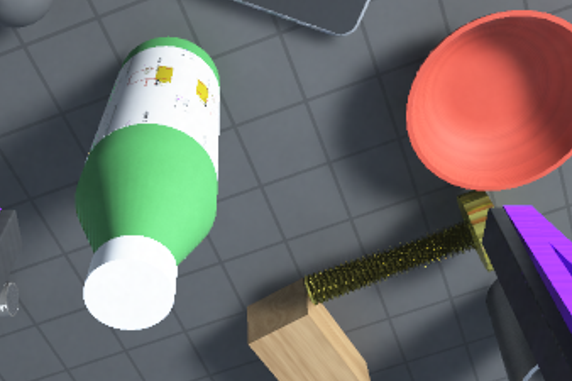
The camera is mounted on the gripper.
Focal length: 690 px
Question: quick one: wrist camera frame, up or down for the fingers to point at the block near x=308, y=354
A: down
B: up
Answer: A

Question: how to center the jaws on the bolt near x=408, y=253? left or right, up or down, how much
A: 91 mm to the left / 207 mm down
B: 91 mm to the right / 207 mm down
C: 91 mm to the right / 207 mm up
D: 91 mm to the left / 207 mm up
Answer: B

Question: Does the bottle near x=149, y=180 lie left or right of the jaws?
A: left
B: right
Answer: A

